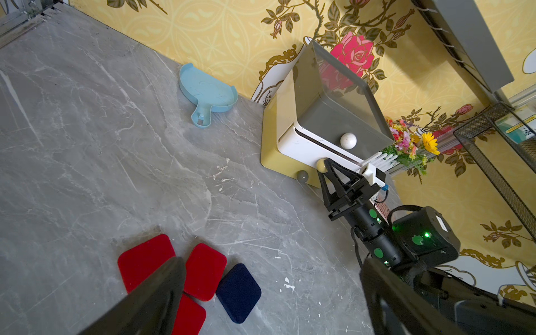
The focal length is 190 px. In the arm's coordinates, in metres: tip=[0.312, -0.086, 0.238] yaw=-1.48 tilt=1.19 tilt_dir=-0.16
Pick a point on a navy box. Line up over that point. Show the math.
Navy box: at (237, 291)
Spot straight below the gripper: (182, 295)
Gap right in the picture ~ 0.075 m
Gap up in the picture ~ 0.006 m
Picture right, in the arm's axes = (cos(yaw), sin(yaw)) = (cos(-1.48), sin(-1.48)) = (0.091, -0.996)
Picture up, in the arm's axes = (-sin(yaw), cos(yaw)) = (0.996, 0.091)
Move = gap right * picture right + gap up * picture up = 0.075 * (0.091, -0.996) + 0.006 * (0.996, 0.091) = (0.013, -0.074) m
Target = tip + move = (0.312, -0.086) + (0.013, -0.074) = (0.325, -0.160) m
Length of the move = sqrt(0.013**2 + (-0.074)**2) = 0.075 m
Lined up to begin with (within 0.02 m)? 0.075 >= 0.02, so no
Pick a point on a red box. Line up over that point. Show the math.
Red box: at (141, 258)
Spot straight below the gripper: (182, 295)
Gap right in the picture ~ -0.059 m
Gap up in the picture ~ 0.035 m
Picture right, in the arm's axes = (cos(yaw), sin(yaw)) = (cos(-1.48), sin(-1.48)) = (0.091, -0.996)
Picture up, in the arm's axes = (-sin(yaw), cos(yaw)) = (0.996, 0.091)
Move = gap right * picture right + gap up * picture up = -0.059 * (0.091, -0.996) + 0.035 * (0.996, 0.091) = (0.029, 0.062) m
Target = tip + move = (0.312, -0.086) + (0.029, 0.062) = (0.341, -0.024) m
Length of the move = sqrt(0.029**2 + 0.062**2) = 0.068 m
Lined up to begin with (within 0.02 m)? 0.068 >= 0.02, so no
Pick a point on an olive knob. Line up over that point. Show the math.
Olive knob: at (320, 165)
Spot straight below the gripper: (182, 295)
Gap right in the picture ~ 0.207 m
Gap up in the picture ~ 0.218 m
Picture right, in the arm's axes = (cos(yaw), sin(yaw)) = (cos(-1.48), sin(-1.48)) = (0.091, -0.996)
Picture up, in the arm's axes = (-sin(yaw), cos(yaw)) = (0.996, 0.091)
Move = gap right * picture right + gap up * picture up = 0.207 * (0.091, -0.996) + 0.218 * (0.996, 0.091) = (0.236, -0.186) m
Target = tip + move = (0.312, -0.086) + (0.236, -0.186) = (0.548, -0.272) m
Length of the move = sqrt(0.236**2 + (-0.186)**2) = 0.300 m
Lined up to begin with (within 0.02 m)? 0.300 >= 0.02, so no
